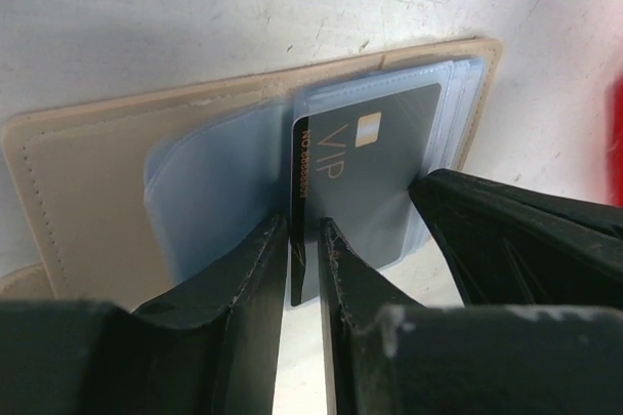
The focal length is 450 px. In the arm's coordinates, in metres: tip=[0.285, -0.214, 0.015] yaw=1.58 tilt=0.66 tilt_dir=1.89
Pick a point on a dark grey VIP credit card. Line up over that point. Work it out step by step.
Dark grey VIP credit card: pixel (359, 143)
Where the gripper would land: (298, 222)
Gap right in the image ≈ 0.024 m
Gap up in the image ≈ 0.023 m
Image right, in the arm's axes = (cos(yaw), sin(yaw)) = (cos(1.58), sin(1.58)) = (-0.009, 1.000)
Image up, in the arm's axes = (-sin(yaw), cos(yaw)) = (-1.000, -0.009)
Move = gap right × image right + gap up × image up = 0.024 × (-0.009, 1.000) + 0.023 × (-1.000, -0.009) = (-0.023, 0.024) m
Target = tip + move = (0.285, -0.214) + (-0.023, 0.024) = (0.262, -0.190) m
Distance to move = √((-0.023)² + 0.024²) = 0.033 m
Lined up before moving (within 0.02 m)? 0.033 ≥ 0.02, so no
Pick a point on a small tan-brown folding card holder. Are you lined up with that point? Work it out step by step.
Small tan-brown folding card holder: pixel (75, 148)
Where the gripper would land: (298, 222)
Gap right in the image ≈ -0.054 m
Gap up in the image ≈ 0.051 m
Image right, in the arm's axes = (cos(yaw), sin(yaw)) = (cos(1.58), sin(1.58)) = (-0.009, 1.000)
Image up, in the arm's axes = (-sin(yaw), cos(yaw)) = (-1.000, -0.009)
Move = gap right × image right + gap up × image up = -0.054 × (-0.009, 1.000) + 0.051 × (-1.000, -0.009) = (-0.051, -0.054) m
Target = tip + move = (0.285, -0.214) + (-0.051, -0.054) = (0.234, -0.268) m
Distance to move = √((-0.051)² + (-0.054)²) = 0.074 m
Lined up (within 0.02 m)? 0.074 ≥ 0.02, so no
